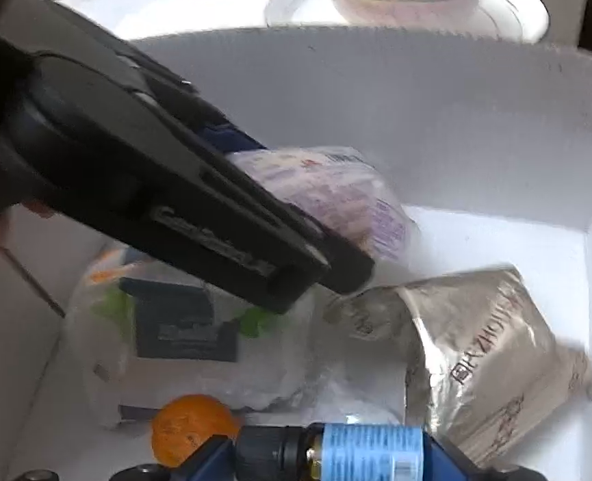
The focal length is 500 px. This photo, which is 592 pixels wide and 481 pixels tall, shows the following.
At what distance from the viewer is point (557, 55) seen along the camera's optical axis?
177 millimetres

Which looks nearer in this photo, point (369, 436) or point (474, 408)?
point (369, 436)

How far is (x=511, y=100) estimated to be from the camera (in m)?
0.202

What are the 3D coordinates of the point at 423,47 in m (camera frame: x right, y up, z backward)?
(0.051, 0.082, -0.198)

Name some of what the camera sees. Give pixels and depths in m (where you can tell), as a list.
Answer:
- orange ball (190, 438)
- small brown bottle (351, 462): 0.121 m
- dark label (187, 339): 0.198 m
- silver foil pouch (488, 352): 0.165 m

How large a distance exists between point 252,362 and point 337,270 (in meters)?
0.059

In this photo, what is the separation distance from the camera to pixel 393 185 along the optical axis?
0.264 meters

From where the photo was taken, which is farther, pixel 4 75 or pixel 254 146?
pixel 254 146

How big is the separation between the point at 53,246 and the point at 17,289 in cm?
3.2

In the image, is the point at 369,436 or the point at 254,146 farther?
the point at 254,146

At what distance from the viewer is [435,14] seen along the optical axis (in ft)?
0.885

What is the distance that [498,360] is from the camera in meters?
0.164

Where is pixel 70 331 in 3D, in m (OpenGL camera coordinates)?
(-0.100, -0.037, -0.208)

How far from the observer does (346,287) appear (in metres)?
0.172

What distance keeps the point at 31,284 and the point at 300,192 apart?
0.148 metres

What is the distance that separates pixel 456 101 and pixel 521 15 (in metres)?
0.167

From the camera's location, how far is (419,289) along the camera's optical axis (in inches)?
7.52

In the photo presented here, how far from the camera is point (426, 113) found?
22.3 centimetres
